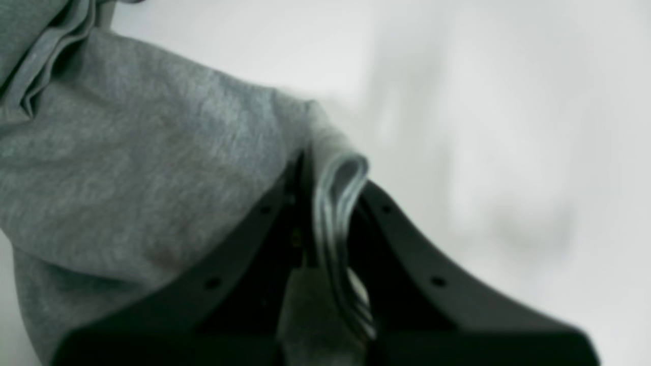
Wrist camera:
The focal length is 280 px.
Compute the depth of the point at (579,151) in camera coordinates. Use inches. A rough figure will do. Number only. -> 6
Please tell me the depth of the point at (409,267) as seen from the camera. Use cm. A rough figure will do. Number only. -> 6
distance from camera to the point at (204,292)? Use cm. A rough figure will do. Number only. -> 6
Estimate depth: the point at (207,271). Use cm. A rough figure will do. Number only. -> 6
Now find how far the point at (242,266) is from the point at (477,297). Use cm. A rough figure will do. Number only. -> 5
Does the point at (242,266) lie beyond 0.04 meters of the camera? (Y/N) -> Y
